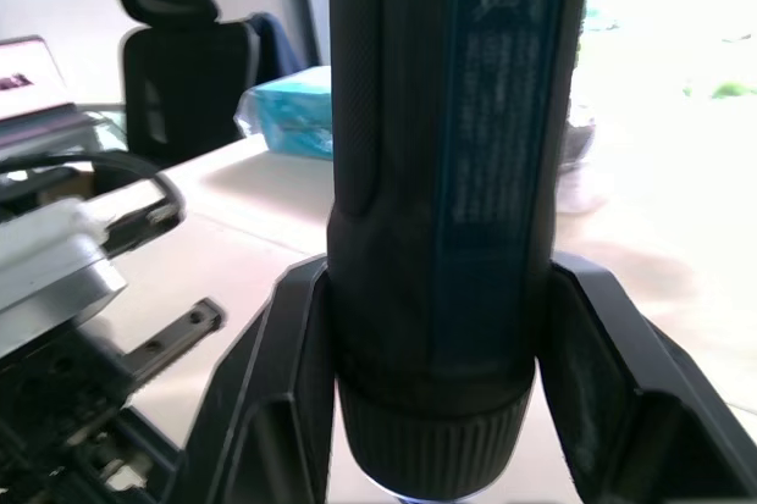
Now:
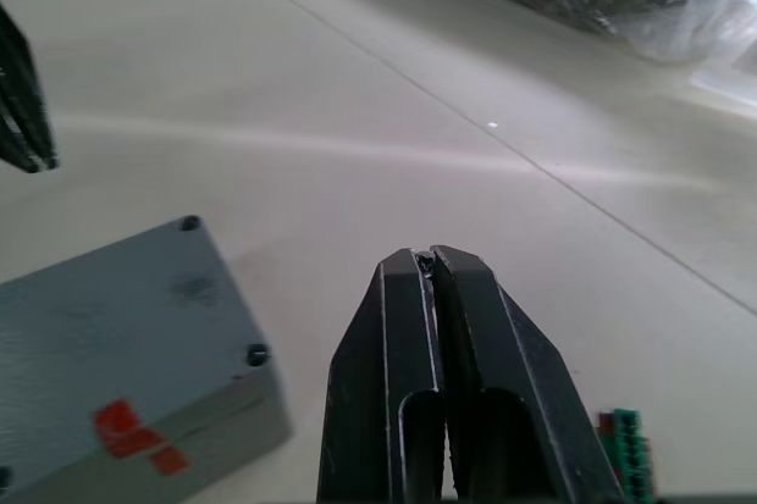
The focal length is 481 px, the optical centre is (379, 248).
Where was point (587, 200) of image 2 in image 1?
hidden
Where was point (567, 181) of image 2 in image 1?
hidden
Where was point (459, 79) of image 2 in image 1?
hidden
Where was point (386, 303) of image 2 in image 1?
on the gripper
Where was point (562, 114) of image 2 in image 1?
hidden
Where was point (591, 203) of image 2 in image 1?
hidden
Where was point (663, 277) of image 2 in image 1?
hidden
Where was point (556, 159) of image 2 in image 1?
hidden
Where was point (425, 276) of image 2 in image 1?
on the gripper
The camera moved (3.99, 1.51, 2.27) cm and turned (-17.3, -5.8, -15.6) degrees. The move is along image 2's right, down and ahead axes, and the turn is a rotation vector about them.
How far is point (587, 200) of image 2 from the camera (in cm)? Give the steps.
Same point in image 1: hidden, so can't triangulate
Estimated depth ≈ 28.8 cm
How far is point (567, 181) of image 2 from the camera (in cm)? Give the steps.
Same point in image 1: hidden, so can't triangulate
Estimated depth ≈ 29.8 cm
